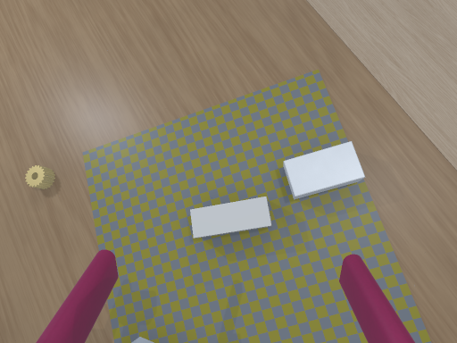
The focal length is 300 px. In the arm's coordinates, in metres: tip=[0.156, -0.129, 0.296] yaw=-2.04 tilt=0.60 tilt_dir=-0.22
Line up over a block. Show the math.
Block: pixel (230, 217)
Spot straight below the gripper: (260, 247)
Offset right in the picture: about -0.031 m
Offset up in the picture: about 0.033 m
Picture right, in the arm's axes = (cos(yaw), sin(yaw)) = (cos(-2.04), sin(-2.04)) = (-0.452, -0.892)
Picture up, in the arm's axes = (-sin(yaw), cos(yaw)) = (0.892, -0.452)
Move = offset right * picture right + offset up * picture up = -0.031 * (-0.452, -0.892) + 0.033 * (0.892, -0.452) = (0.043, 0.013) m
Goal = tip + move = (0.156, -0.129) + (0.043, 0.013) = (0.199, -0.116) m
Length of the move = sqrt(0.043^2 + 0.013^2) = 0.045 m
Lined up before moving (within 0.02 m)? 0.045 >= 0.02, so no
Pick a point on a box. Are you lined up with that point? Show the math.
Box: pixel (323, 170)
Spot straight below the gripper: (260, 247)
Offset right in the picture: about 0.071 m
Offset up in the picture: about 0.085 m
Picture right, in the arm's axes = (cos(yaw), sin(yaw)) = (cos(-2.04), sin(-2.04)) = (-0.452, -0.892)
Picture up, in the arm's axes = (-sin(yaw), cos(yaw)) = (0.892, -0.452)
Move = offset right * picture right + offset up * picture up = 0.071 * (-0.452, -0.892) + 0.085 * (0.892, -0.452) = (0.044, -0.102) m
Goal = tip + move = (0.156, -0.129) + (0.044, -0.102) = (0.200, -0.231) m
Length of the move = sqrt(0.044^2 + (-0.102)^2) = 0.111 m
Lined up (within 0.02 m)? 0.111 >= 0.02, so no
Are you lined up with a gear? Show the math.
Gear: pixel (40, 177)
Spot straight below the gripper: (260, 247)
Offset right in the picture: about -0.298 m
Offset up in the picture: about 0.086 m
Picture right, in the arm's axes = (cos(yaw), sin(yaw)) = (cos(-2.04), sin(-2.04)) = (-0.452, -0.892)
Picture up, in the arm's axes = (-sin(yaw), cos(yaw)) = (0.892, -0.452)
Move = offset right * picture right + offset up * picture up = -0.298 * (-0.452, -0.892) + 0.086 * (0.892, -0.452) = (0.211, 0.227) m
Goal = tip + move = (0.156, -0.129) + (0.211, 0.227) = (0.367, 0.098) m
Length of the move = sqrt(0.211^2 + 0.227^2) = 0.310 m
Lined up (within 0.02 m)? 0.310 >= 0.02, so no
